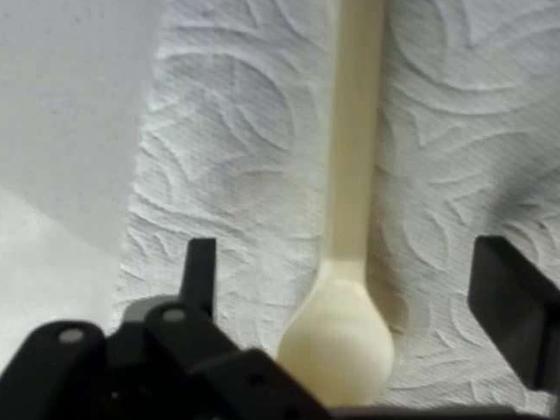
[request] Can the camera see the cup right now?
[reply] no
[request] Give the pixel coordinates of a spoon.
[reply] column 354, row 148
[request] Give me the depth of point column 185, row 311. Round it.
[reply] 12 cm
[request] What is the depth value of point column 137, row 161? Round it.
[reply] 16 cm
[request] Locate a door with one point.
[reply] not in frame
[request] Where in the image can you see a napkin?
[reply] column 237, row 105
